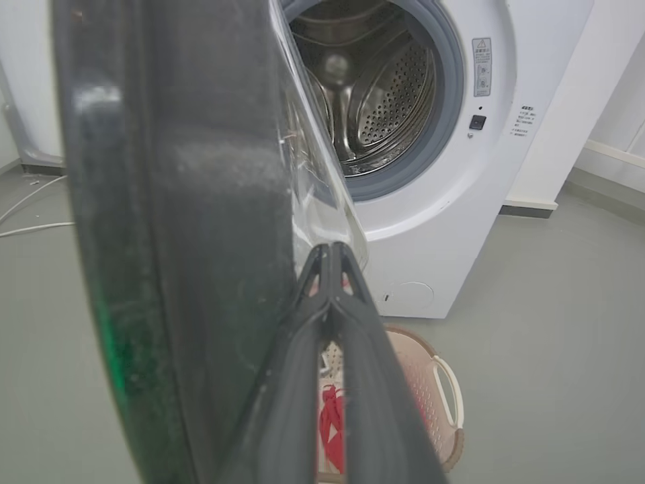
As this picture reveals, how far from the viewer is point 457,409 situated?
18.22 inches

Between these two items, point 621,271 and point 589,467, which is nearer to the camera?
point 589,467

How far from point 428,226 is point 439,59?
0.282 m

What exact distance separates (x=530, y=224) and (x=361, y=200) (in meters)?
0.983

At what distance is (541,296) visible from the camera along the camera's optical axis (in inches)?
36.26

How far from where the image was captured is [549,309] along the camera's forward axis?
0.880m

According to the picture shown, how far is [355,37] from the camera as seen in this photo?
76.6cm

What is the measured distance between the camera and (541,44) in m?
0.430

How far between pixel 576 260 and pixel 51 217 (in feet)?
5.495

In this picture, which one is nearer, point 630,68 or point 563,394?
point 563,394

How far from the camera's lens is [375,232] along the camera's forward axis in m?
0.630

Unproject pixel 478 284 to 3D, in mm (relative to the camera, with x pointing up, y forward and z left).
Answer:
(-122, 936, -450)

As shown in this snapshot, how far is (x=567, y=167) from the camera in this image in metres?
1.178

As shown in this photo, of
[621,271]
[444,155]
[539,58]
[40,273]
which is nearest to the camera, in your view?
[539,58]

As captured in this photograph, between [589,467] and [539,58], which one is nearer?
[539,58]

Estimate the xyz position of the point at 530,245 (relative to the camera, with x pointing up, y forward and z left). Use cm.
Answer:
(-1.4, 112.3, -73.2)

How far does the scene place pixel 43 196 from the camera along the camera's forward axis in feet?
3.452

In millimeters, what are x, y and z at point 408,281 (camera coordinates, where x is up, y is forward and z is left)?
(-86, 700, -182)

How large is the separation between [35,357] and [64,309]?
11.9 cm

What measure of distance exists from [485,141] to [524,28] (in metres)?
0.167

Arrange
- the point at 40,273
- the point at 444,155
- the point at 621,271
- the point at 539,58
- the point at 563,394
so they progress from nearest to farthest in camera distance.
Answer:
the point at 539,58 → the point at 444,155 → the point at 563,394 → the point at 40,273 → the point at 621,271

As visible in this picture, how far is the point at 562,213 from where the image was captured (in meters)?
1.358

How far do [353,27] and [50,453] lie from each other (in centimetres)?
99.2
